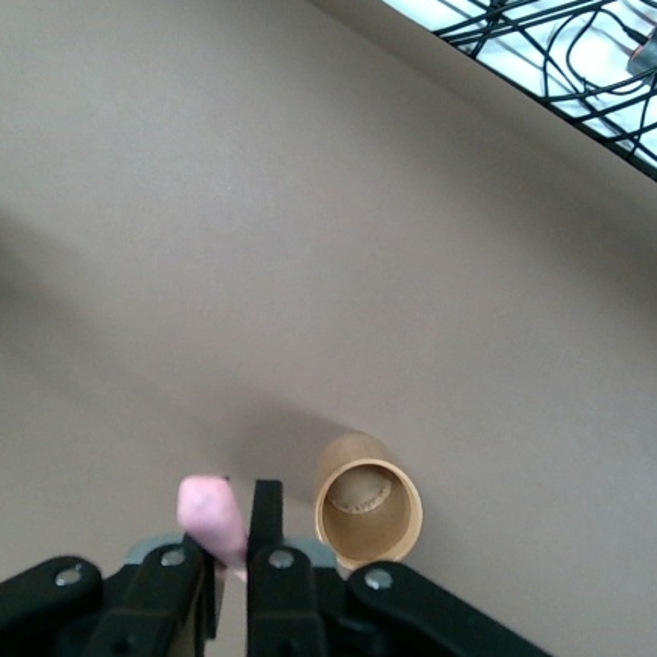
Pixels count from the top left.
Depth to the pink stub at (210, 520), please. Around 12.2 centimeters.
How wide is the pink stub at (210, 520), so I know how far to open the claw? Around 1.4 centimeters.
